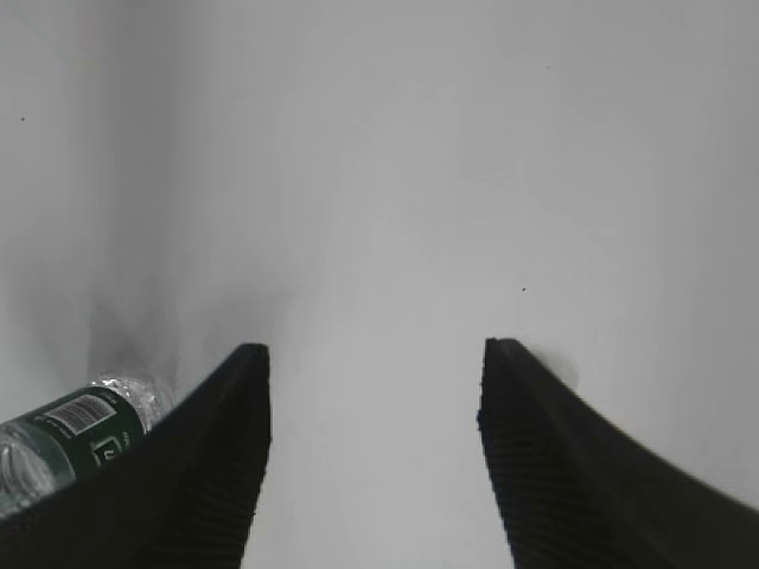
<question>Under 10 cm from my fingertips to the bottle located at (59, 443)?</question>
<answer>No.</answer>
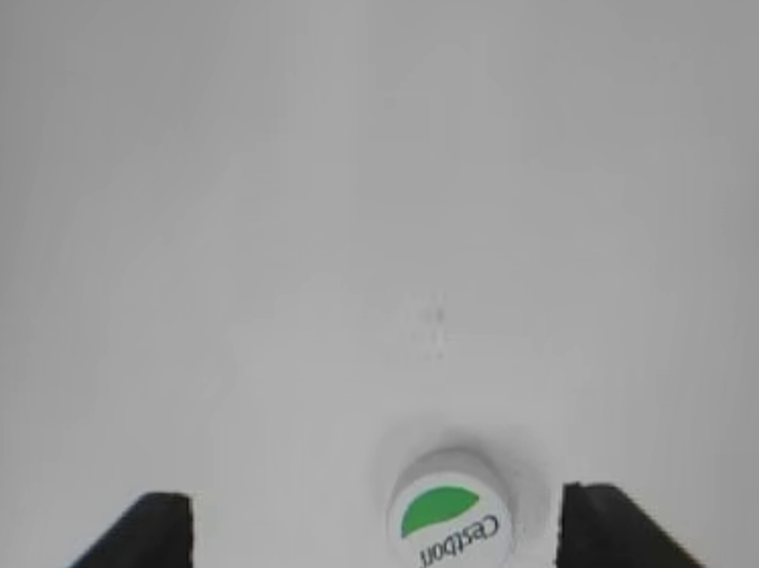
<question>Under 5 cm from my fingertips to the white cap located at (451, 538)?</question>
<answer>No.</answer>
